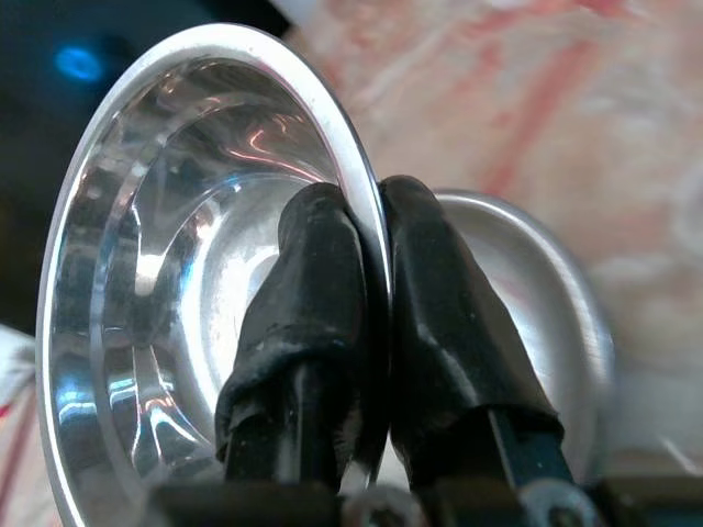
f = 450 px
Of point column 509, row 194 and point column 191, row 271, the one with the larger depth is point column 509, row 194.
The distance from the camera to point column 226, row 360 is 6.0 inches.
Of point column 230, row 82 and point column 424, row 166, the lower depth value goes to point column 230, row 82.
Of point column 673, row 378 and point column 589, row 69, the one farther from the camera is point column 589, row 69.
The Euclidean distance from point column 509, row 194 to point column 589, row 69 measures 3.4 inches.
